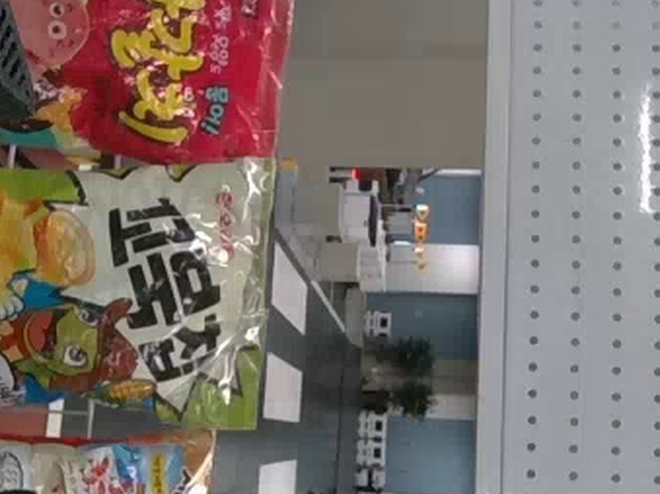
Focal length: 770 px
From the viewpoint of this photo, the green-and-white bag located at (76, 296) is 42.9 cm away.
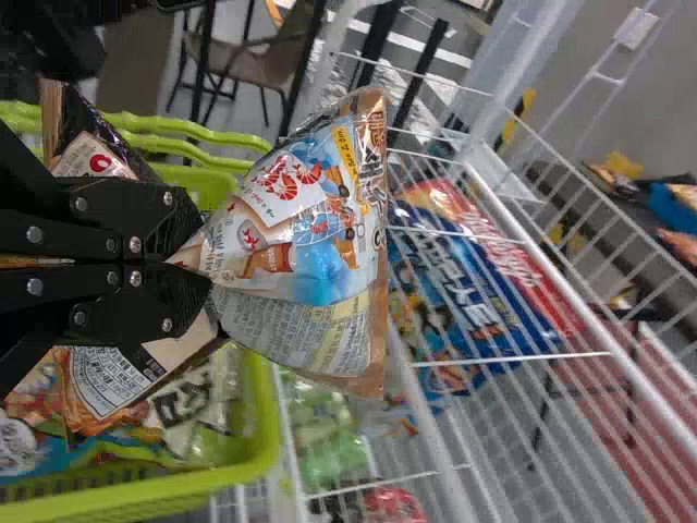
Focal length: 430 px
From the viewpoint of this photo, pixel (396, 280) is 53.7 cm away.
